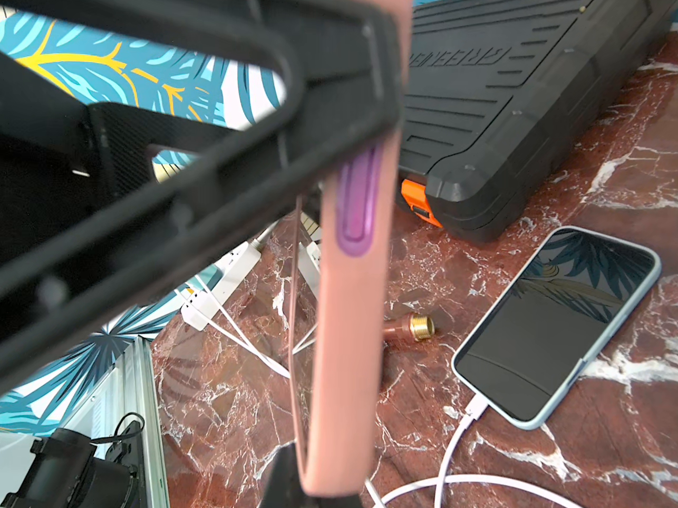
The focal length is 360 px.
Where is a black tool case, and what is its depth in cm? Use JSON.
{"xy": [525, 54], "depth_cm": 33.5}
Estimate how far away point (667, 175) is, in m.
0.280
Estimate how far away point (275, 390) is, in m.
0.421
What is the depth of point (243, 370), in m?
0.476
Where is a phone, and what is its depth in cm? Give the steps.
Pixel: (588, 274)
Opposite edges: (488, 400), (618, 238)
Apparent size = sqrt((618 - 488)^2 + (400 - 238)^2) = 208 px
Real size: about 15.1 cm
Depth = focal length * real size / apparent size = 360 * 15.1 / 208 = 26.1 cm
